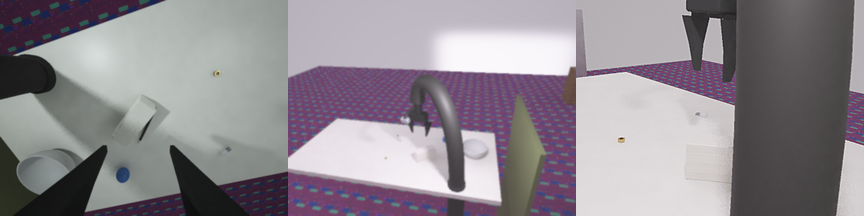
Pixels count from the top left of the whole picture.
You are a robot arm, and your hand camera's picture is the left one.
How far does the camera sit from the bowl located at <44, 169>?
Options: 1.416 m | 0.896 m | 0.359 m | 0.567 m
=> 0.359 m
How far does the camera sit from the block located at <134, 121>?
Options: 0.254 m | 0.132 m
=> 0.254 m
How far does the camera sit from the pencil located at <144, 130>?
Options: 1.137 m | 0.493 m | 0.324 m | 0.748 m
=> 0.324 m
How far does the camera sit from the spot at <283, 200>?
Options: 1.100 m | 2.225 m | 1.565 m | 3.165 m
=> 1.565 m
How far does the camera sit from the nut located at <218, 74>?
Options: 0.146 m | 0.076 m | 0.280 m | 0.040 m
=> 0.280 m
How far does the camera sit from the ball located at <123, 175>?
Options: 0.603 m | 0.339 m
=> 0.339 m
Tell me how far into the scene the spot at <154, 21> sits, measured from the camera.
Options: 0.249 m | 2.326 m | 0.525 m | 1.105 m
=> 0.249 m
Does the camera see the spot at <97, 70> at a greater distance than the spot at <156, 152>?
Options: Yes | No
=> No
